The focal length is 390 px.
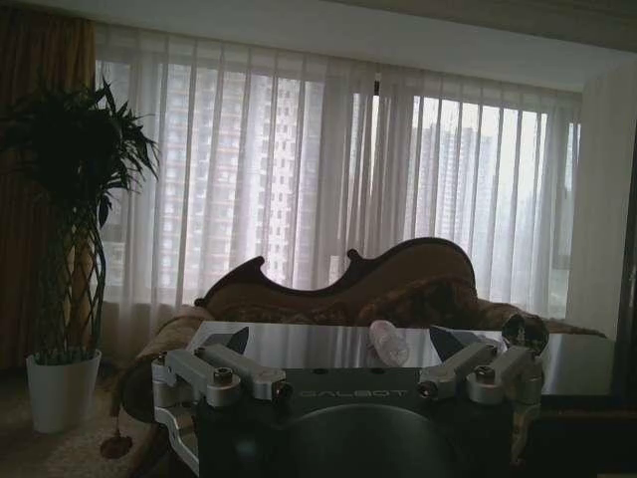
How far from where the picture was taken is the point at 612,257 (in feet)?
7.74

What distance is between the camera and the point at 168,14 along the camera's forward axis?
2.29m

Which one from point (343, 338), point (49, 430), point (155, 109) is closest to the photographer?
point (343, 338)

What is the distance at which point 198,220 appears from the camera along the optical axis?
273.7cm

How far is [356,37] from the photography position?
2.38 meters

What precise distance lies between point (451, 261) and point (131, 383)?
1831mm

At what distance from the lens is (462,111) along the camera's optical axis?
304.9 centimetres

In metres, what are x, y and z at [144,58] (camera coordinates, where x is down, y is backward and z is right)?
(-1.258, -2.643, -1.180)

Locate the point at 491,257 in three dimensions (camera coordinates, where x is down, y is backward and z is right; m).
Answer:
(0.108, -3.116, 1.372)

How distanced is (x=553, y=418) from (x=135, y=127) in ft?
7.17

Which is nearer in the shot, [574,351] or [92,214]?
[574,351]

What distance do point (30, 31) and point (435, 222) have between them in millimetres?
2964

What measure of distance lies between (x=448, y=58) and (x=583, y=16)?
0.74 meters

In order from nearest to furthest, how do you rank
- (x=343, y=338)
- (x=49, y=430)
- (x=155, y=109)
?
(x=343, y=338) < (x=49, y=430) < (x=155, y=109)

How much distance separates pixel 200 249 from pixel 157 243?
28.9 cm

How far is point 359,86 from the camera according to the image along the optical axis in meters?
2.90

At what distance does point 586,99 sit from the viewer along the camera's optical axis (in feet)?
8.58

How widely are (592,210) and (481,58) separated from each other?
122.7cm

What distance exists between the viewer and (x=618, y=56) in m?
2.30

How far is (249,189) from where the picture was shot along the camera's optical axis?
9.141 feet

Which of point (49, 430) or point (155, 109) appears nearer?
point (49, 430)

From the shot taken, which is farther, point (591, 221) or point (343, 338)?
point (591, 221)

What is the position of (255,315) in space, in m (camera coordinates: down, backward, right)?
(0.363, -1.998, -0.324)
